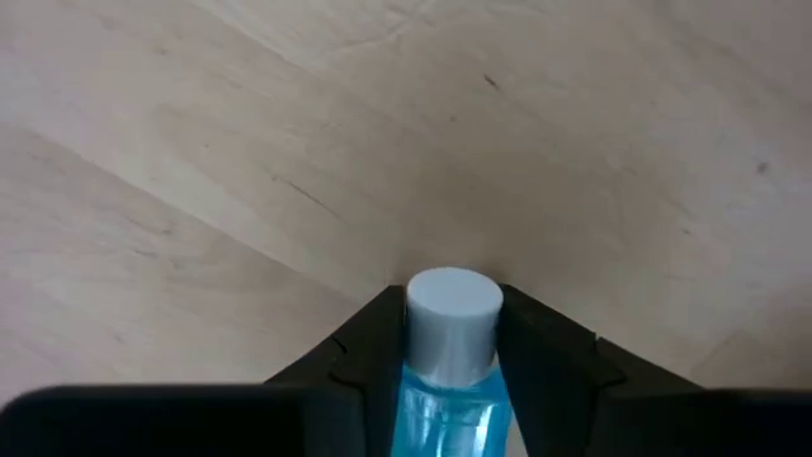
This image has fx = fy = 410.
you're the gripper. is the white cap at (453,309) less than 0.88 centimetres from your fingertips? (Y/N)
N
